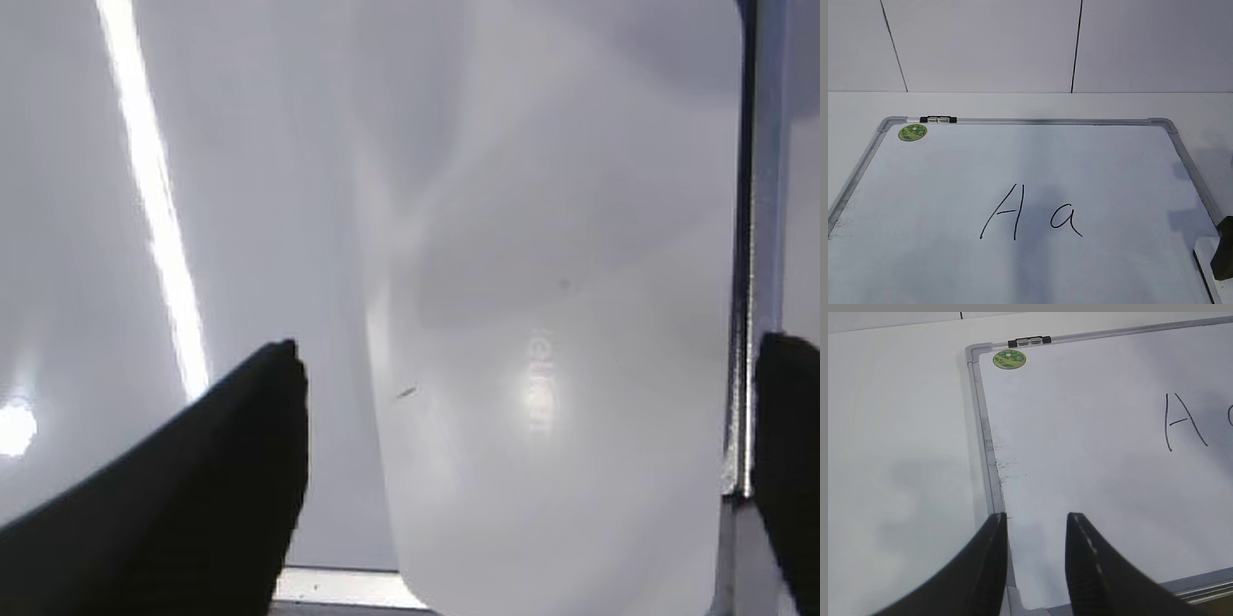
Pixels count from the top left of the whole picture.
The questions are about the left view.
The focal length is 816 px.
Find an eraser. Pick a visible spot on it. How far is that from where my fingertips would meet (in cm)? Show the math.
Where the fingertips would meet: pixel (526, 389), depth ≈ 12.1 cm
Eraser: pixel (547, 251), depth ≈ 13.7 cm
Ahead = object depth − fingertip depth = 13.7 − 12.1 = 1.6 cm
Right of the fingertips ≈ 0.3 cm
Down from the fingertips ≈ -2.0 cm
Straight-line distance = √(ahead² + right² + down²) = √(1.6² + 0.3² + (-2.0)²) = 2.6 cm
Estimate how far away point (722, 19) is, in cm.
12.2
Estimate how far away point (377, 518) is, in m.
0.208
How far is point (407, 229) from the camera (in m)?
0.140
